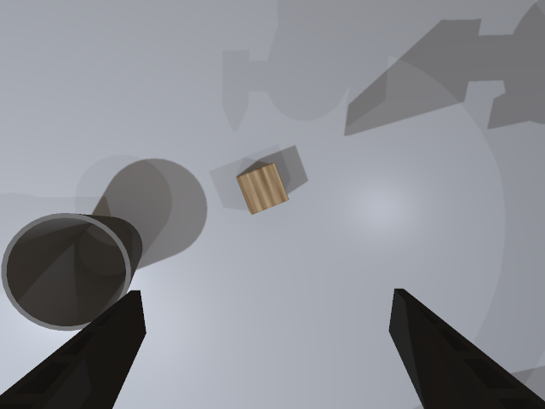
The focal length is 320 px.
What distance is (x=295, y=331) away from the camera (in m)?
0.307

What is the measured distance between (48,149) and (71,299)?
124 millimetres

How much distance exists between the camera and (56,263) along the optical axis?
0.799 feet

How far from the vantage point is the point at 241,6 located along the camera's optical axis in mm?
277

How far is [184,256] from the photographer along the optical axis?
0.287 m

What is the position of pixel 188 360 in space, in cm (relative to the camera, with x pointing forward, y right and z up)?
(29.6, -7.7, -14.3)

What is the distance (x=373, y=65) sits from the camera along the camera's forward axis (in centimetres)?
29.7

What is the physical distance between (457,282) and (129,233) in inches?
12.29

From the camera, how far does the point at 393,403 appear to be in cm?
32.8

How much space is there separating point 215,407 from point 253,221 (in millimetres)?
179

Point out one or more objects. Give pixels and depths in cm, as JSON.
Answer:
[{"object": "block", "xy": [262, 188], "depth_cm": 25.9}, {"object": "cup", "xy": [70, 267], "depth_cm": 25.6}]

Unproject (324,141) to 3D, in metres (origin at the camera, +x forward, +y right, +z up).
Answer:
(0.296, 0.047, 0.058)

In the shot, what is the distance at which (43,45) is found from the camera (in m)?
0.259

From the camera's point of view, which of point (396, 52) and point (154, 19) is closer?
point (154, 19)

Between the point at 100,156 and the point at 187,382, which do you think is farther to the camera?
the point at 187,382

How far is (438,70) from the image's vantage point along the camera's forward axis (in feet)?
1.003

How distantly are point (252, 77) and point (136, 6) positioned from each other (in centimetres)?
10.9
